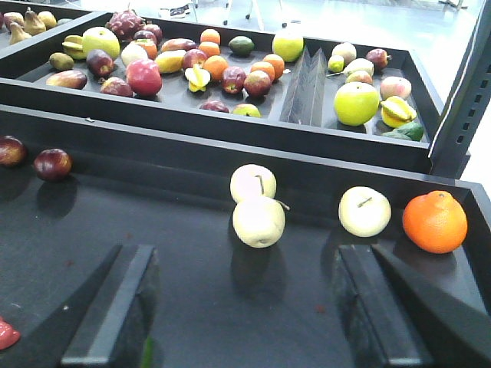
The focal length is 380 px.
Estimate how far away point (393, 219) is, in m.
0.69
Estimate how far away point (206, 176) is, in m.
0.76
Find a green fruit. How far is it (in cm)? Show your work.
Position in the image: (241, 45)
Edge pixels: (233, 37), (249, 53)
Apparent span = sqrt((249 - 233)^2 + (53 - 37)^2) = 23 px
True span ≈ 7.8 cm
Depth = focal length * true span / apparent span = 380 * 7.8 / 23 = 128.9 cm
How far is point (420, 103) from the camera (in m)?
1.05
